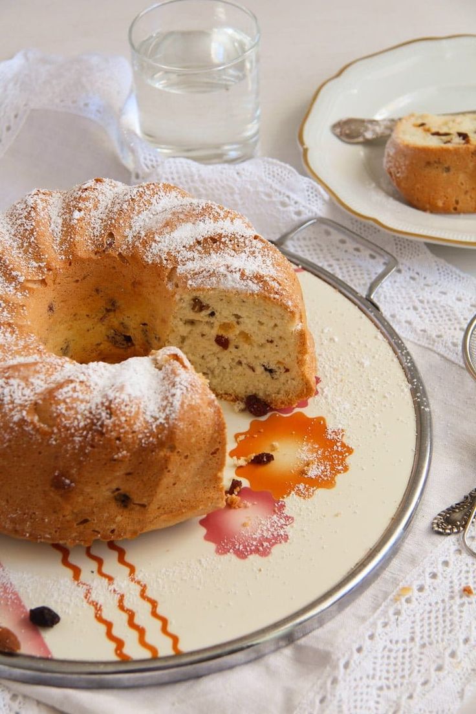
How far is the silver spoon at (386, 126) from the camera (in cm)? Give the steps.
Edge pixels: (333, 124), (475, 114)
Actual size parallel to the image plane: about 7.9 cm
Size in the image = sqrt((475 - 333)^2 + (124 - 114)^2) = 142 px
Focal length: about 1990 px
Depth = focal length * actual size / size in the image = 1990 * 7.9 / 142 = 110.7 cm
